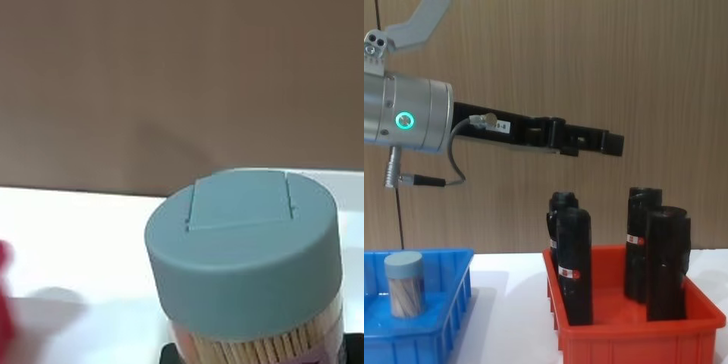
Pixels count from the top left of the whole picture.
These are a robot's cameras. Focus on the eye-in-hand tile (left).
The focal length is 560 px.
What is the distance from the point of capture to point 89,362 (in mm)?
388

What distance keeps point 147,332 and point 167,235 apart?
295mm

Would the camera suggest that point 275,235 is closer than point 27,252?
Yes

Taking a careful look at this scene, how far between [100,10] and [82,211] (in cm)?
18.6

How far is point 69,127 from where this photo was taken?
518 millimetres

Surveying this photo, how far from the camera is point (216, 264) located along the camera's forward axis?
11.4cm

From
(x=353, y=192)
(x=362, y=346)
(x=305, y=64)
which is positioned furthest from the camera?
(x=305, y=64)

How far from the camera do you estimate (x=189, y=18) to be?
1.427 ft

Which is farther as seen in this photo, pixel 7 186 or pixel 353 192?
pixel 7 186

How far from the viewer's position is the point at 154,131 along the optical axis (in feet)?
1.65

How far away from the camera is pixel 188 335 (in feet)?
0.42

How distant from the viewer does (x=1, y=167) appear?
56.1cm

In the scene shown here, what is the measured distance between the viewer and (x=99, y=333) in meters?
0.41

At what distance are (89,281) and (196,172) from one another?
139 millimetres

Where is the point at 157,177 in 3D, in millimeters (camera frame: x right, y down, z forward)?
(-22, -5, 530)

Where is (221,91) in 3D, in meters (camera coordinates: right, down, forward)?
(0.034, -0.076, 0.464)

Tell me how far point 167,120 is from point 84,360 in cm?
21.1

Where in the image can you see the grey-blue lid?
[242,232]
